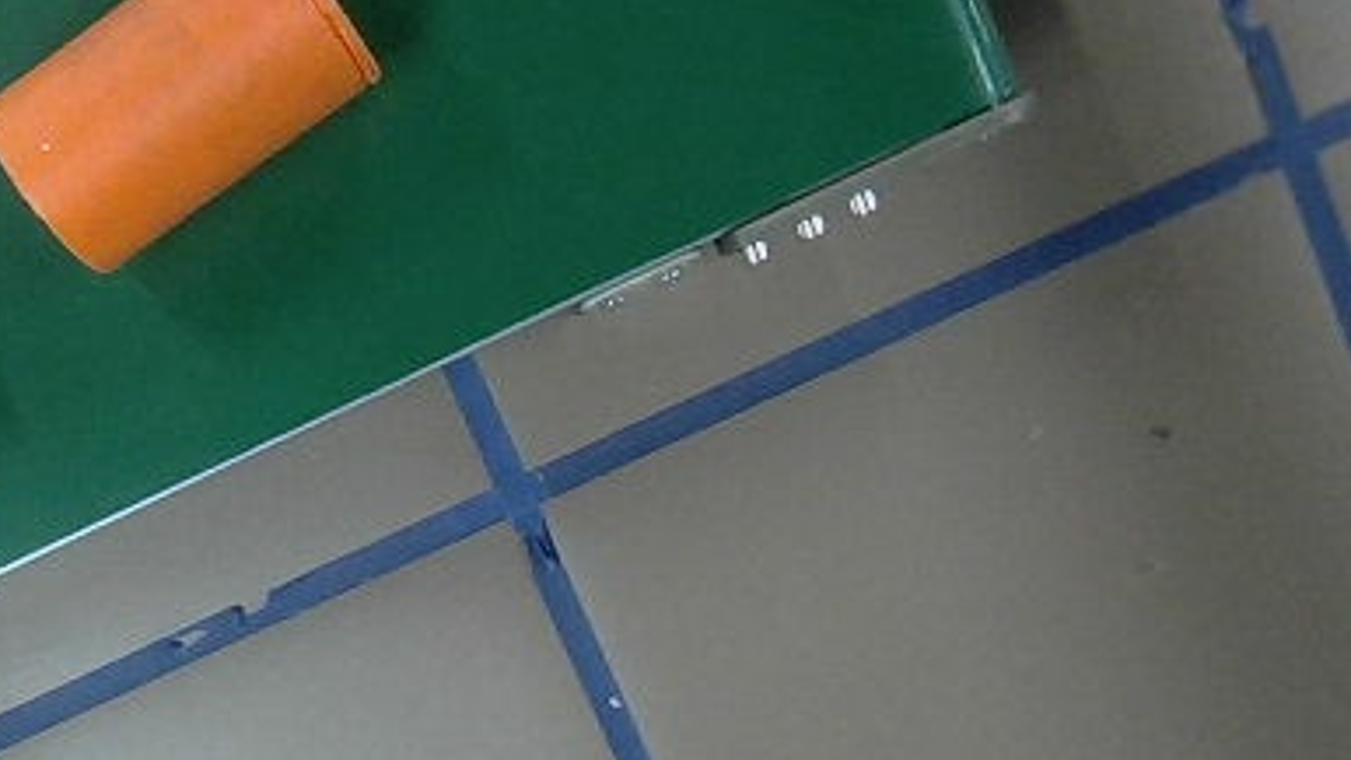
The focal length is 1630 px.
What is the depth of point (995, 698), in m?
0.479
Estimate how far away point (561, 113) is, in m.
0.385
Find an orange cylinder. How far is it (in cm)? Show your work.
Position in the image: (232, 50)
Opposite edges: (117, 9), (238, 177)
Size in the image = √((238 − 117)² + (177 − 9)²) = 207 px
Real size ≈ 4.4 cm
Depth = focal length × real size ÷ size in the image = 1630 × 4.4 ÷ 207 = 34.6 cm
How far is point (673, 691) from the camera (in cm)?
48.0
